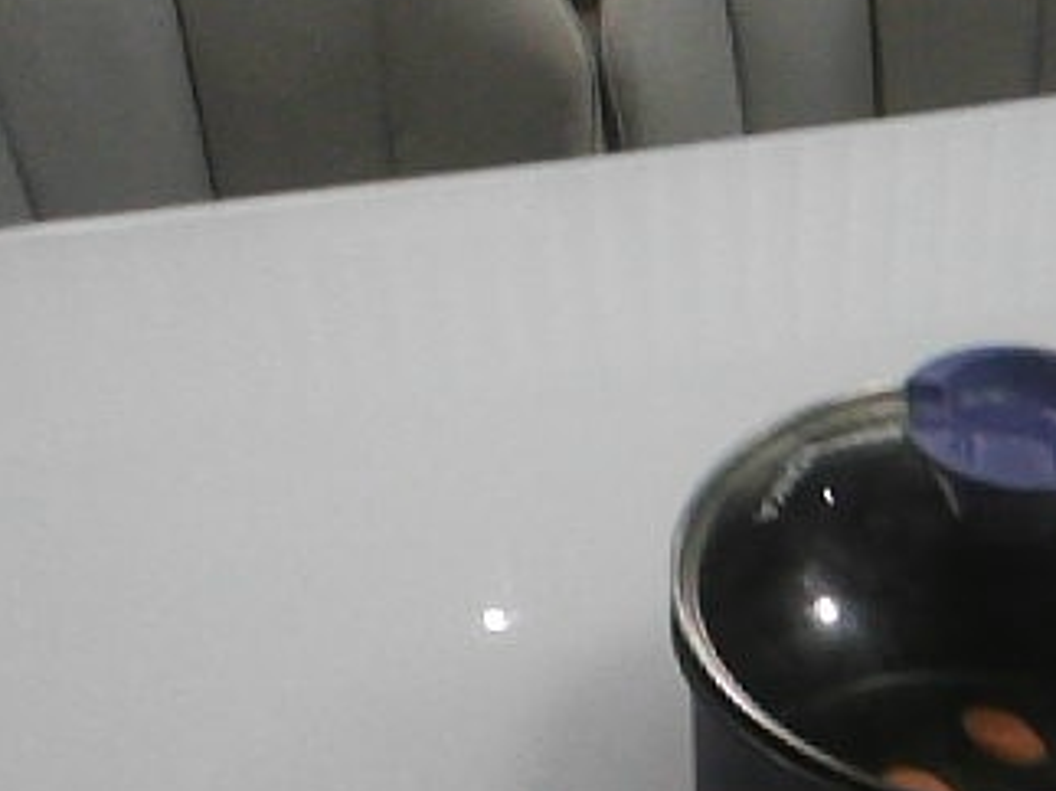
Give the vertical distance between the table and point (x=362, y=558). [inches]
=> 0.0
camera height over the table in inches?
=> 12.9
